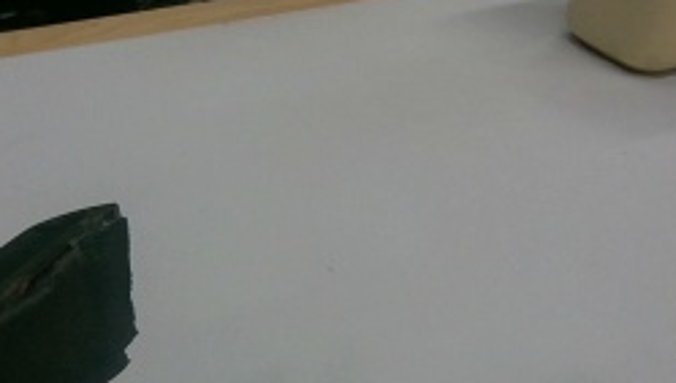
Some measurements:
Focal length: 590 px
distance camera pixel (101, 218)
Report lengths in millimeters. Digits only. 84
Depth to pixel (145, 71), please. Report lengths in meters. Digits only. 0.359
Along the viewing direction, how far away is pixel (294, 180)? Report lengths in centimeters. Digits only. 27.3
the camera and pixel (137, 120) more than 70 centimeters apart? No
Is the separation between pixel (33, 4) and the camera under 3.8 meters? Yes
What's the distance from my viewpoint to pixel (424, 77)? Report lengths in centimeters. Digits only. 34.9
